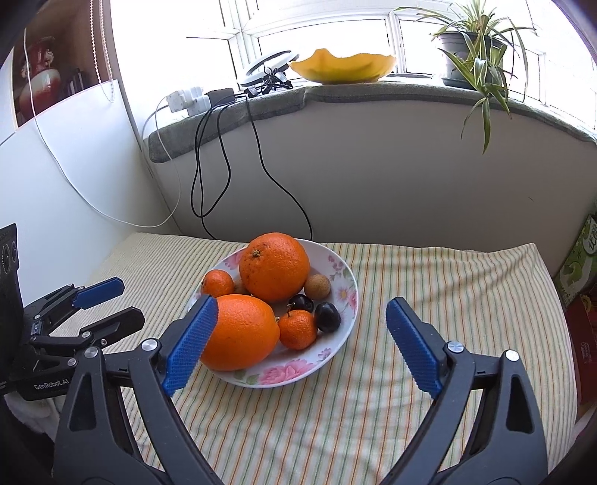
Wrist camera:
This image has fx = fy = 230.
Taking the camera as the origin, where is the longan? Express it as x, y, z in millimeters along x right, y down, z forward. (17, 48, 218)
